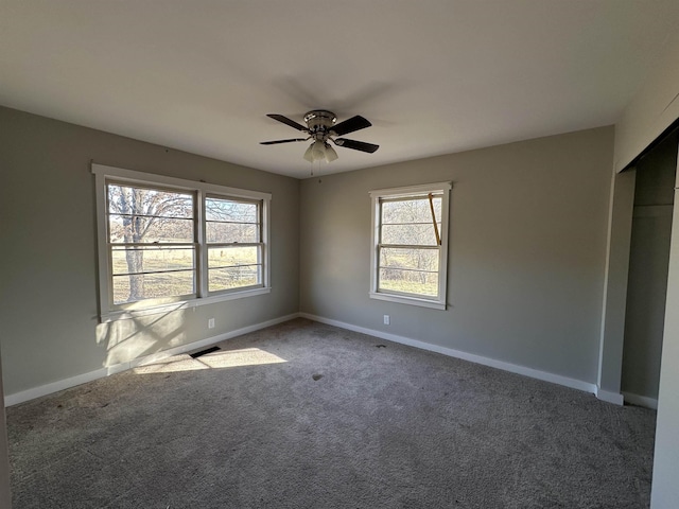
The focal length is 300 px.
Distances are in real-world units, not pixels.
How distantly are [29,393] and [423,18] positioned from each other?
412cm

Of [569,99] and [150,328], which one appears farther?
[150,328]

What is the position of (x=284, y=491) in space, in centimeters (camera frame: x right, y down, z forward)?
(-32, 139, 174)

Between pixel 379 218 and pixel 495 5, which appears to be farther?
pixel 379 218

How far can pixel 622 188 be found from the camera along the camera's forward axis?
2574mm

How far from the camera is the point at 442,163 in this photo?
3.66 m

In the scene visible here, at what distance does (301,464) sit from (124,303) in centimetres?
258

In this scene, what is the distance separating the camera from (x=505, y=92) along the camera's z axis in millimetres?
2133

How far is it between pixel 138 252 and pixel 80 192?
30.8 inches

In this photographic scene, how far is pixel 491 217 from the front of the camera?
3352 millimetres

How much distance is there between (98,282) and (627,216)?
498cm

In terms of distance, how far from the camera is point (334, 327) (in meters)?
4.78

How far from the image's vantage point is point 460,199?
3.55 meters

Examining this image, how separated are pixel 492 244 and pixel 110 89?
3757 millimetres

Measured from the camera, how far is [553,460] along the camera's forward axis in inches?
78.0

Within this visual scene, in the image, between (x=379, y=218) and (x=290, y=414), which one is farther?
(x=379, y=218)

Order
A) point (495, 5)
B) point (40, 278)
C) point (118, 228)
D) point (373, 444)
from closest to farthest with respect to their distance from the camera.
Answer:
point (495, 5) < point (373, 444) < point (40, 278) < point (118, 228)

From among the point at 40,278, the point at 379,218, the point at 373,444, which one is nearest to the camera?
the point at 373,444

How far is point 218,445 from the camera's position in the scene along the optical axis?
210 centimetres

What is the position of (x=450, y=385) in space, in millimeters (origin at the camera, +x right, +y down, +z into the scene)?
(1105, 1305, 2957)

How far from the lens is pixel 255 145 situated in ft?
11.1

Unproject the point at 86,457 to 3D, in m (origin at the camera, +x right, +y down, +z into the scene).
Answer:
(-1.68, 1.35, 1.97)

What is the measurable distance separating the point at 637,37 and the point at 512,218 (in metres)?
1.85
